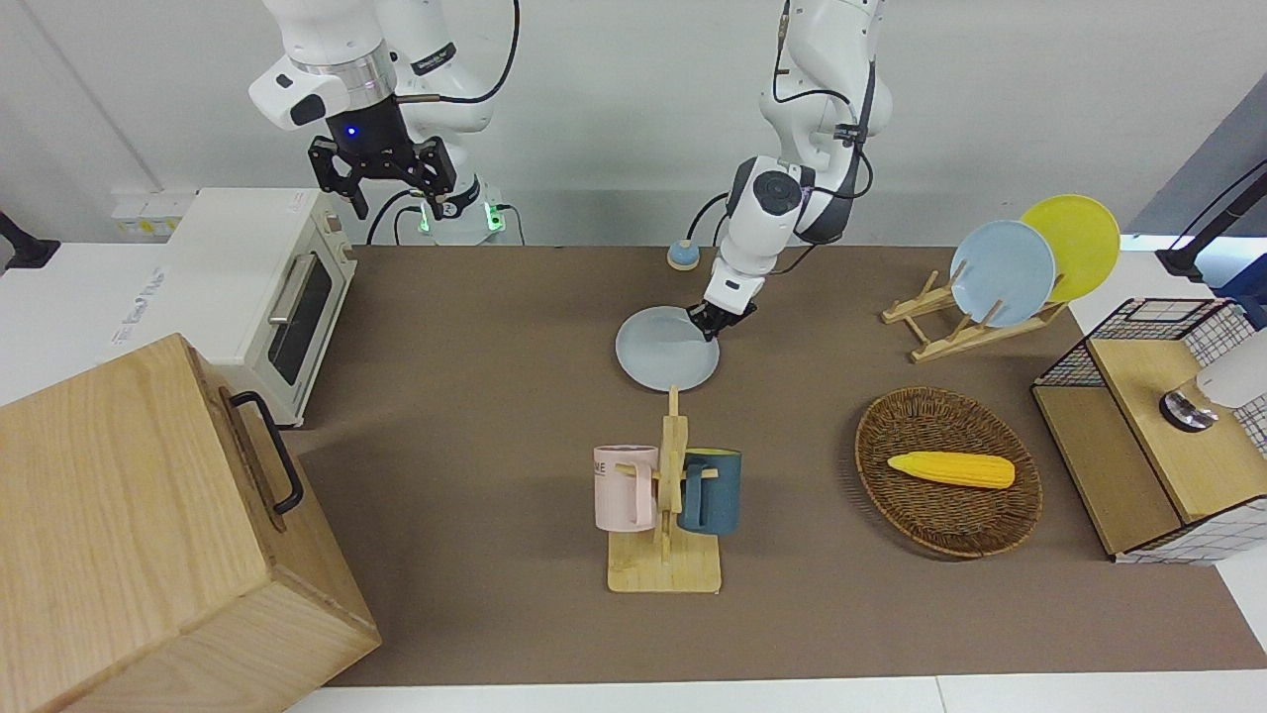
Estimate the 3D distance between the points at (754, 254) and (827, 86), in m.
0.26
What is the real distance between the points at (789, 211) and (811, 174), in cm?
12.3
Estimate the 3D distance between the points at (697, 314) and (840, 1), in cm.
48.8
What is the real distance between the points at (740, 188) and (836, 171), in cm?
14.6
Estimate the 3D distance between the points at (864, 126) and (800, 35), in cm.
15.6
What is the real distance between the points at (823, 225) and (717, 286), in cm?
18.0
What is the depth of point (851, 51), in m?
0.83
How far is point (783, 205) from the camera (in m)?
0.81
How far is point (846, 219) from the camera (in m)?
0.90
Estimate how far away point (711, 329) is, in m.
1.07
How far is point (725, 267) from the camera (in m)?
0.92
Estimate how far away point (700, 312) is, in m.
1.03
